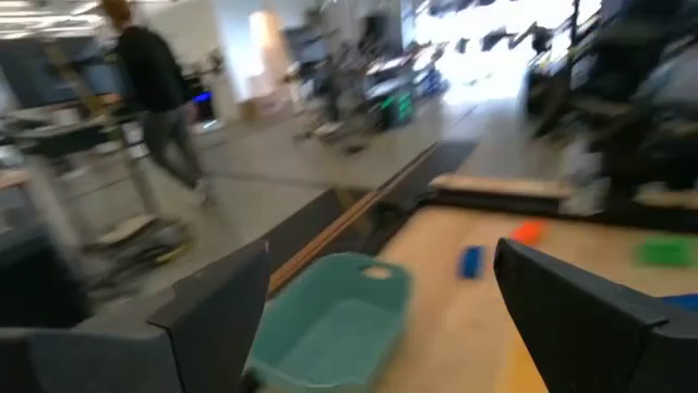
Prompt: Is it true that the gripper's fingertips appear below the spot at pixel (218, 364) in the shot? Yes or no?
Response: No.

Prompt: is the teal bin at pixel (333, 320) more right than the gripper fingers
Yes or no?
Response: No.

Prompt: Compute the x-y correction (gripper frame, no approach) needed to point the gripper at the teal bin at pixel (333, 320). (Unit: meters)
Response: 0.038 m left, then 0.275 m down.

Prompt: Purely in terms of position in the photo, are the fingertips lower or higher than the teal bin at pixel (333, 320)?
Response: Higher.

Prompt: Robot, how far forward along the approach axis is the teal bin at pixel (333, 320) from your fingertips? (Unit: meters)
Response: Around 0.315 m.

